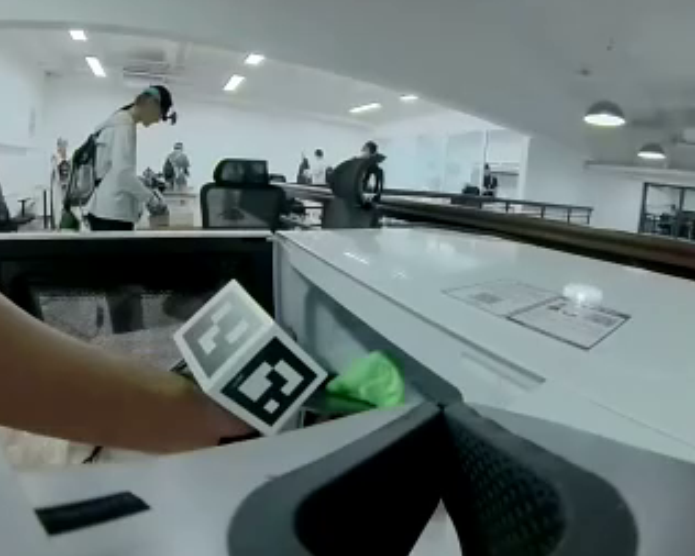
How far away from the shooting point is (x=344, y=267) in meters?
0.254

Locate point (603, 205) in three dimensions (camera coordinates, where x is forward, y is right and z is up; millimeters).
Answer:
(4969, 4815, 1344)

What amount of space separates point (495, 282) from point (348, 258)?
0.407 ft

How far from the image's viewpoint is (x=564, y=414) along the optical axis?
0.277 feet

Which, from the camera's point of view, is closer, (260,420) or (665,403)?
(665,403)

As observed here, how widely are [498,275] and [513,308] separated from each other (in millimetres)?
68

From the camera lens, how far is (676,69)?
2124 millimetres

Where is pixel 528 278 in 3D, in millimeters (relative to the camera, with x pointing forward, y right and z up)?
(220, 132, -2)

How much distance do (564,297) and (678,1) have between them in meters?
3.738

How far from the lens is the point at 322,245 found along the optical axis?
0.338 m

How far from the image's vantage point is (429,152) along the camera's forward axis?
5.212m

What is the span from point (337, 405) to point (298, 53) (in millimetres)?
3466

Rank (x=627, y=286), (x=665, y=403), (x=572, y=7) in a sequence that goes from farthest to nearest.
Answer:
1. (x=572, y=7)
2. (x=627, y=286)
3. (x=665, y=403)

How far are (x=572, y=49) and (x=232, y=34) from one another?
3.587 m

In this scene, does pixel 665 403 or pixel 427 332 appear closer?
pixel 665 403

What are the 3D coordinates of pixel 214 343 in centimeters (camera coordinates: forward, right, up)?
(23.2, -9.1, -4.5)

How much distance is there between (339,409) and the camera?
1.036 feet

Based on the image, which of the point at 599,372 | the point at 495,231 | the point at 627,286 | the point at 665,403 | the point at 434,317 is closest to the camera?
the point at 665,403

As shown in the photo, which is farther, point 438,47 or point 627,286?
point 438,47

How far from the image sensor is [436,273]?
230mm

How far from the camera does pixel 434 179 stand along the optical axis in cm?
532.5

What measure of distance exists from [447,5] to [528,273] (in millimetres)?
3465

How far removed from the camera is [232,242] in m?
0.366
